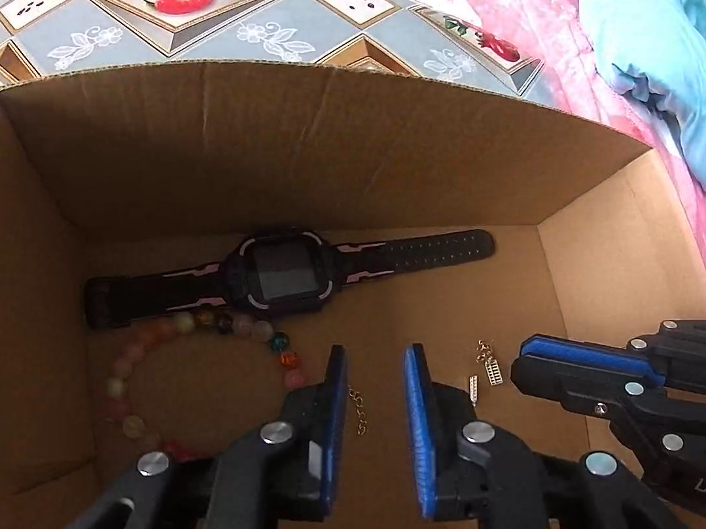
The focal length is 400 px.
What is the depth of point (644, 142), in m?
0.184
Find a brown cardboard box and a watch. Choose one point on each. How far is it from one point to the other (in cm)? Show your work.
Brown cardboard box: at (129, 169), depth ≈ 12.6 cm
Watch: at (285, 272), depth ≈ 18.9 cm
Difference across the image ≈ 6.2 cm
Depth difference = 18.9 - 12.6 = 6.3 cm
Distance = √(difference across the image² + depth difference²) = √(6.2² + 6.3²) = 8.8 cm
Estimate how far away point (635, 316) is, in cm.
21.0
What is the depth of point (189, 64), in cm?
9.7
